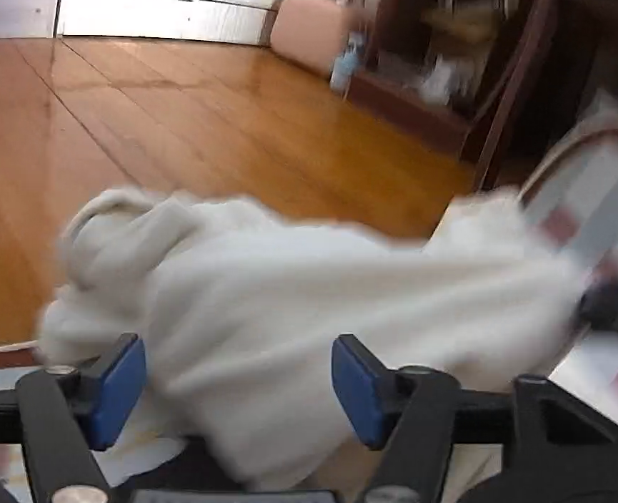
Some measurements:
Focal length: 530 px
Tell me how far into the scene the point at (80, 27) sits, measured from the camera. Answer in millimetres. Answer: around 1121mm
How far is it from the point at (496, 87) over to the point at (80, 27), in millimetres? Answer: around 985mm
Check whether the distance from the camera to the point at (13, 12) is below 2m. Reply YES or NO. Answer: YES
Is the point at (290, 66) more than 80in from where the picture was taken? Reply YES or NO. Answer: NO
